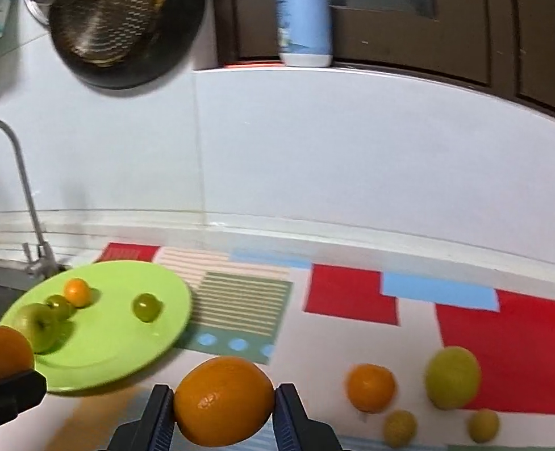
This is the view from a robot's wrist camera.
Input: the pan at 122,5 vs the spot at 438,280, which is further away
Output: The spot at 438,280 is farther.
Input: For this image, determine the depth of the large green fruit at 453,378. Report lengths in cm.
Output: 22.7 centimeters or so.
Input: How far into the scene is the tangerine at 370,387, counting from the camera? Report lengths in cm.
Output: It's 22.7 centimeters away.
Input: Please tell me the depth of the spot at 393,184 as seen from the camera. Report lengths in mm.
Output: I'd say 395 millimeters.
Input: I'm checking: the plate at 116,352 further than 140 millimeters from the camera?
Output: yes
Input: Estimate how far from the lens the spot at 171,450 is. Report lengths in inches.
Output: Maybe 7.7 inches.
